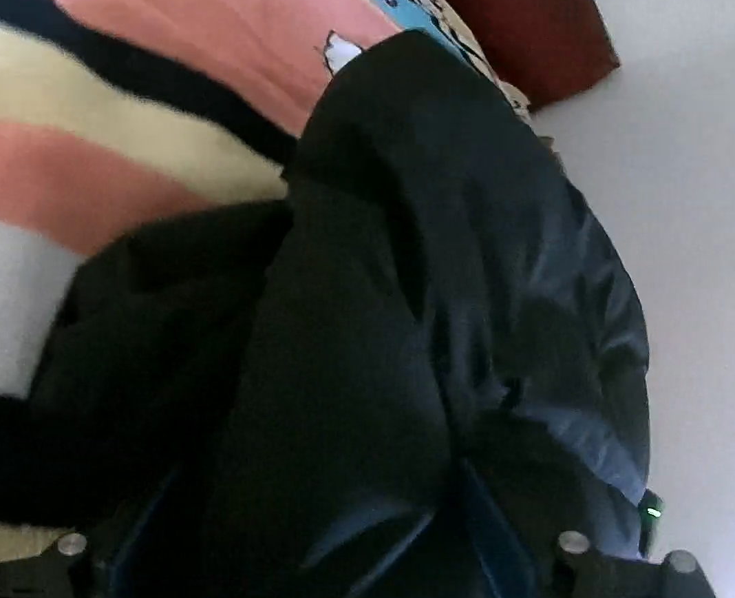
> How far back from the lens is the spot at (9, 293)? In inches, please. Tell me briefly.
In this image, the depth of the spot at (9, 293) is roughly 3.6 in.
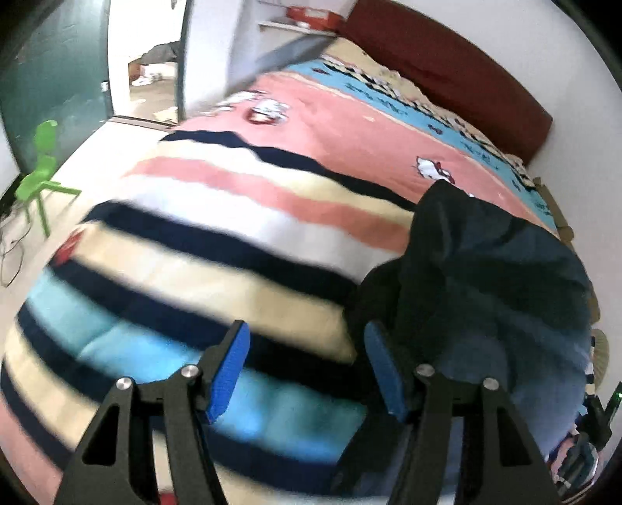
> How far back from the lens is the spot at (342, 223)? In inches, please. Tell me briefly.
In this image, the depth of the spot at (342, 223) is roughly 10.8 in.
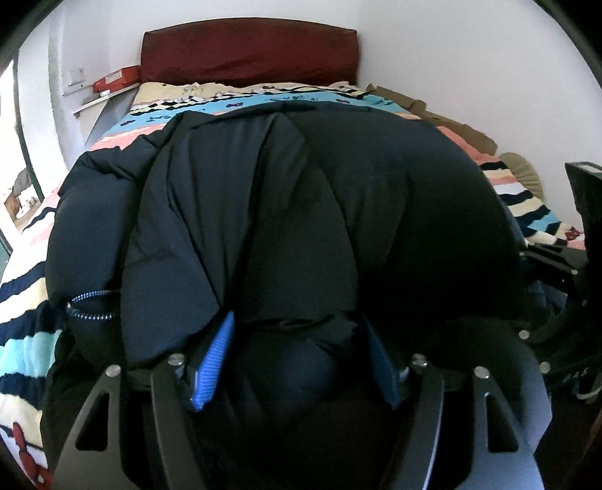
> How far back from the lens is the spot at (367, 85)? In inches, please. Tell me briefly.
In this image, the depth of the spot at (367, 85) is roughly 50.4 in.
